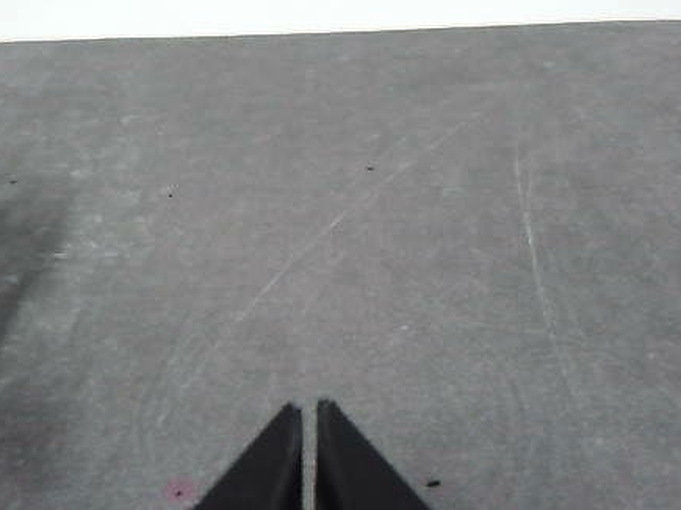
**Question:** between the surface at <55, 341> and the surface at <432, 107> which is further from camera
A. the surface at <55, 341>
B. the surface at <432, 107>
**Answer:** B

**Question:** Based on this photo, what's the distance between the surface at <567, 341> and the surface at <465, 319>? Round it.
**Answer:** 2 in

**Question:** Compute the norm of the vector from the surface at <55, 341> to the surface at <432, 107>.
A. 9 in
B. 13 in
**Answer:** B

